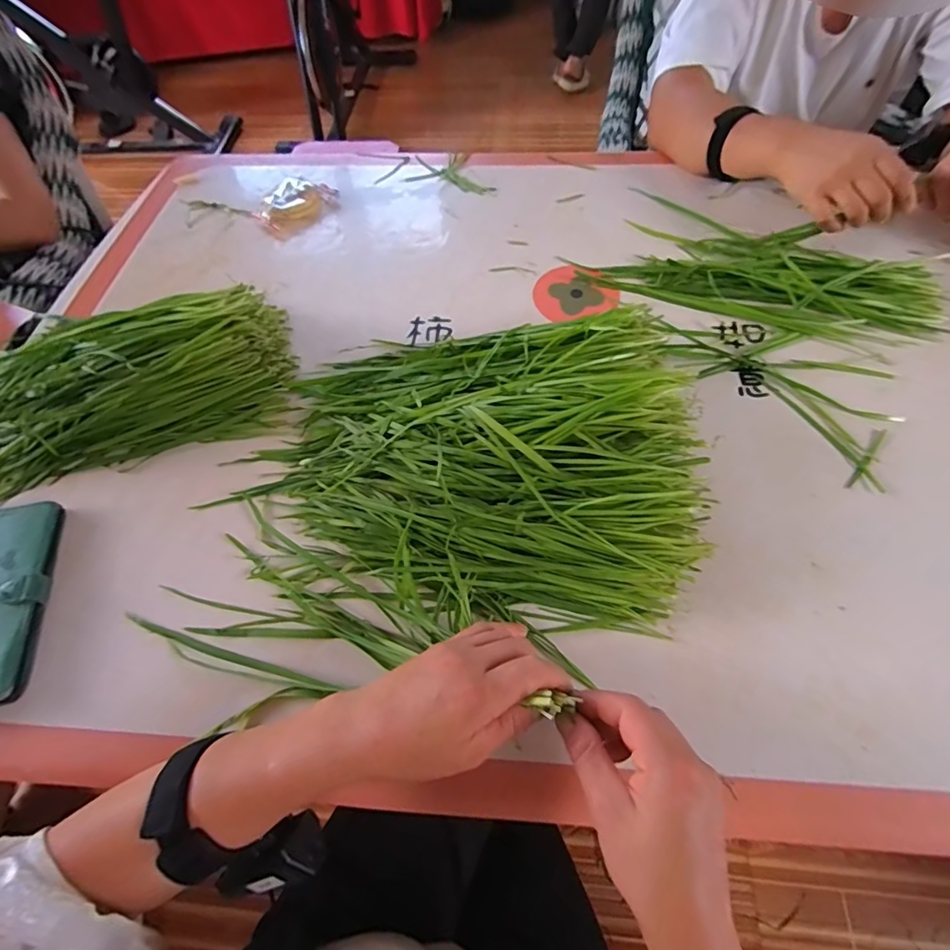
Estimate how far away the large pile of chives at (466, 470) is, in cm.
40.6
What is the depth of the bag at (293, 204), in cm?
64.3
